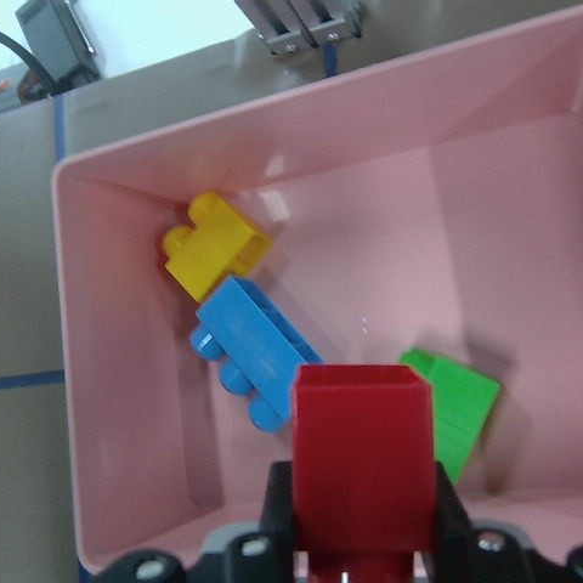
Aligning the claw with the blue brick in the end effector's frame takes 0.059 metres left and 0.011 metres up.
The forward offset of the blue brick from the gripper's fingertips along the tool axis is 0.212 metres.
